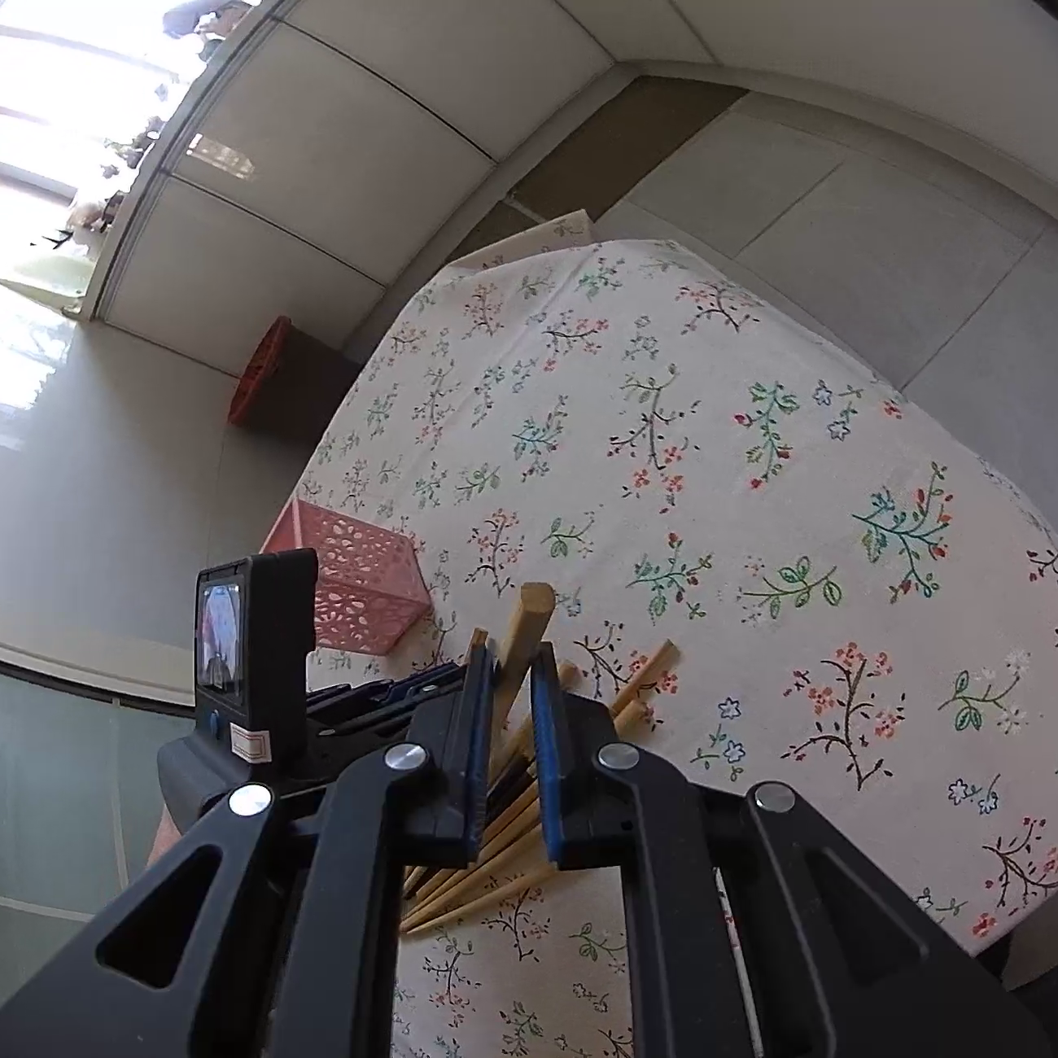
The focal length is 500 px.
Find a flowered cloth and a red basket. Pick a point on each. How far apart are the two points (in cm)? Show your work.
Flowered cloth: at (763, 489), depth ≈ 20.2 cm
Red basket: at (365, 581), depth ≈ 31.3 cm
Difference across the image ≈ 21.1 cm
Depth difference = 31.3 − 20.2 = 11.1 cm
Straight-line distance = √(difference across the image² + depth difference²) = √(21.1² + 11.1²) = 23.8 cm
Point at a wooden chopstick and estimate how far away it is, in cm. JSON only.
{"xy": [526, 622], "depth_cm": 11.0}
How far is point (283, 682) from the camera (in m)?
0.162
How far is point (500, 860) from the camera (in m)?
0.238
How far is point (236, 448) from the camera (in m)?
0.974
